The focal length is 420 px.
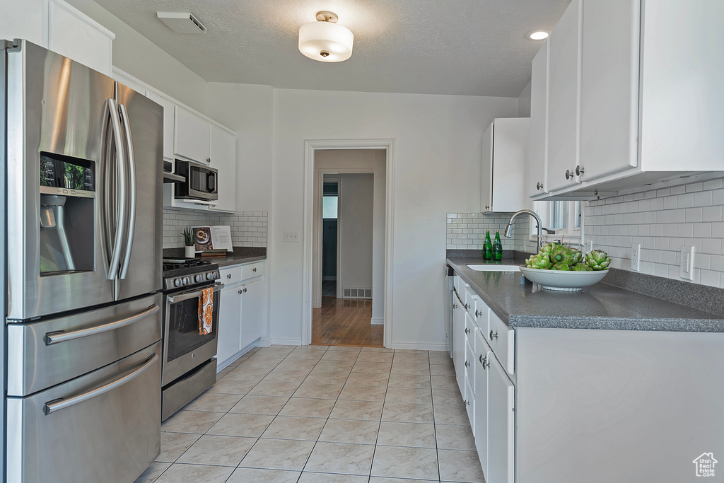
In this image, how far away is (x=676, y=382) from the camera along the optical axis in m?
1.23

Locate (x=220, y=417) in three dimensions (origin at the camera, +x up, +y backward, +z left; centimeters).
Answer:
(-107, -257, 86)

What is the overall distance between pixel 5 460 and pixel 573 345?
182cm

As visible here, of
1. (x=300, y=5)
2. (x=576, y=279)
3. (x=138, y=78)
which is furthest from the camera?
(x=138, y=78)

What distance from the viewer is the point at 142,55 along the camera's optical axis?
310cm

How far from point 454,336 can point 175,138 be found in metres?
2.55

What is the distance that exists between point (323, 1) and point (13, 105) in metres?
1.81

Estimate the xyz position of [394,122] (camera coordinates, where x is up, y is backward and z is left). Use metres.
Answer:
(1.18, -4.20, -0.32)

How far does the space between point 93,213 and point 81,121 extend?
0.34 meters

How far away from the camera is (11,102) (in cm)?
133

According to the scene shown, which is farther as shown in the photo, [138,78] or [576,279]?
[138,78]

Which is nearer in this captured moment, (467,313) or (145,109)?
(145,109)

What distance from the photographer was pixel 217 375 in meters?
3.31

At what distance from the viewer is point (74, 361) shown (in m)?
1.50

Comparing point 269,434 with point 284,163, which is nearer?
point 269,434

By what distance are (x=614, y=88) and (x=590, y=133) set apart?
215 millimetres

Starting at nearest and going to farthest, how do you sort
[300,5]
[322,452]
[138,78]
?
1. [322,452]
2. [300,5]
3. [138,78]

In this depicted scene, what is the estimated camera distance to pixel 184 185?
3.18 meters

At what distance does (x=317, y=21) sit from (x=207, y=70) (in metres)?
1.53

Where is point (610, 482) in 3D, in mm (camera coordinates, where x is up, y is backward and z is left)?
(-718, -1258, -740)

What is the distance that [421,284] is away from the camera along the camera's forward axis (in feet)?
13.7

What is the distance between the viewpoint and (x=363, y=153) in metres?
6.12

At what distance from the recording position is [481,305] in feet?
6.29
